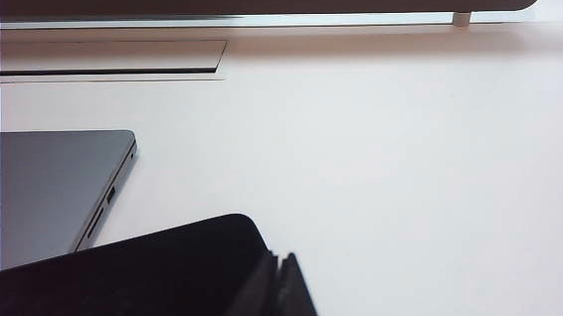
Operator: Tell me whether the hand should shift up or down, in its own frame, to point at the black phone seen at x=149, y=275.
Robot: down
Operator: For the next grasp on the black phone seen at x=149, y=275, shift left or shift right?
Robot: left
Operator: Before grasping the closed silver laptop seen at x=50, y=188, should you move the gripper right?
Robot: Nope.
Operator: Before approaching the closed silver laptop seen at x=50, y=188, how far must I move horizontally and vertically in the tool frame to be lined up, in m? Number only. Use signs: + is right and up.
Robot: [-0.183, -0.136]
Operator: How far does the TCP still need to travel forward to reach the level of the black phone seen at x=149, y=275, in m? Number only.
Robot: 0.096
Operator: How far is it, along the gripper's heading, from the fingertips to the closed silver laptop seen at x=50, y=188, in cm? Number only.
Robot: 16.7
